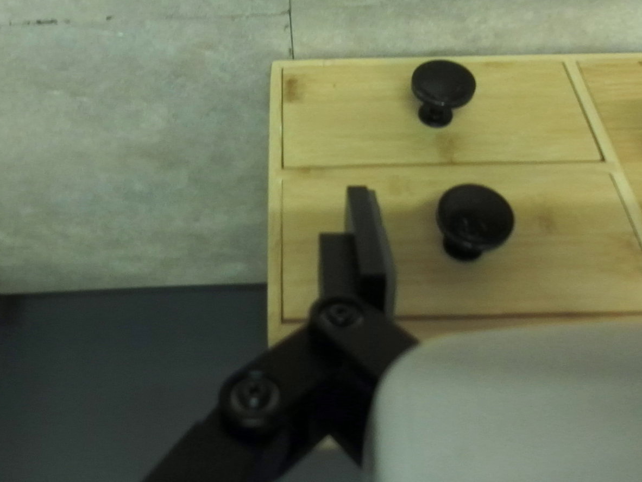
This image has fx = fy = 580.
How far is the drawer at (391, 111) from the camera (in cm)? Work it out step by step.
Real size ≈ 15.6 cm
Edge pixels: (281, 114), (581, 108)
Apparent size = √((581 − 281)² + (114 − 108)²) = 300 px
Depth = focal length × real size / apparent size = 580 × 15.6 / 300 = 30.2 cm
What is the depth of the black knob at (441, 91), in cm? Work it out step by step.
Real size ≈ 3.0 cm
Edge pixels: (417, 98), (475, 83)
Apparent size = √((475 − 417)² + (98 − 83)²) = 60 px
Depth = focal length × real size / apparent size = 580 × 3.0 / 60 = 29.0 cm
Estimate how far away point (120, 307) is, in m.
0.574
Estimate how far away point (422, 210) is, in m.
0.264
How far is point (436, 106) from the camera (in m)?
0.273
